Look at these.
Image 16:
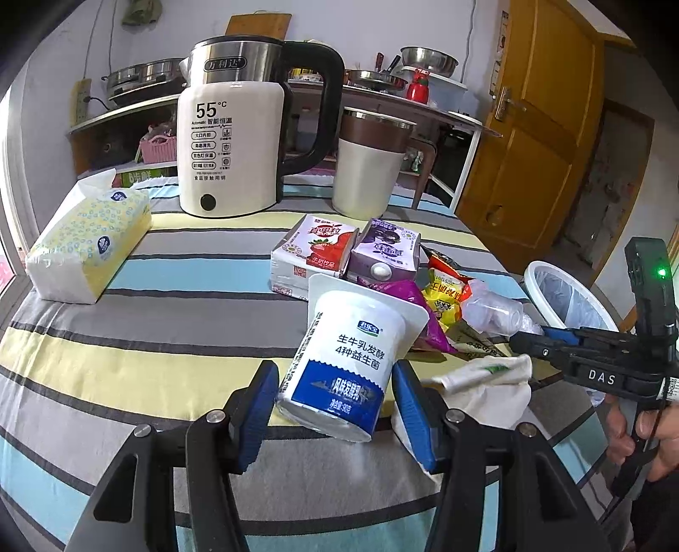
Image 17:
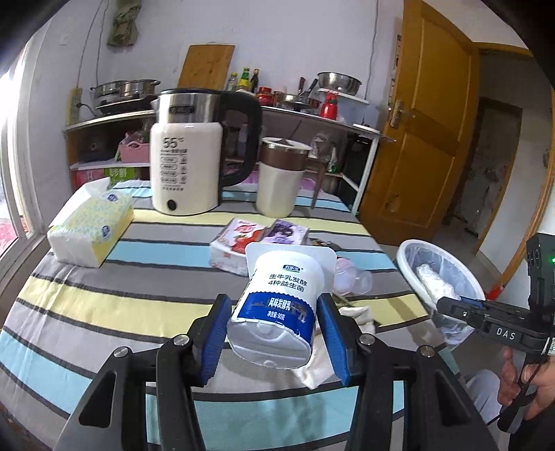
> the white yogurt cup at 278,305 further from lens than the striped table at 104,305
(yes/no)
No.
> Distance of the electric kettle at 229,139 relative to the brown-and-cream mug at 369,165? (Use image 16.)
157 millimetres.
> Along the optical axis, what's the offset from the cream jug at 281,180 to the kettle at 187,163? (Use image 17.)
-47 millimetres.
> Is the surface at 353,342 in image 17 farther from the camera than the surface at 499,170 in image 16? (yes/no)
No.
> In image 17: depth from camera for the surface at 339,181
1382 millimetres.
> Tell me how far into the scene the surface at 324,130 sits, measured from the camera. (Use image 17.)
1069 millimetres.
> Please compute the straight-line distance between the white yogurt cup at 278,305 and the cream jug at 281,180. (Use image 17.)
284 millimetres.
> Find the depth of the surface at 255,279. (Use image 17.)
126 millimetres.
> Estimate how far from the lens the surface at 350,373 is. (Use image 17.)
63 millimetres.
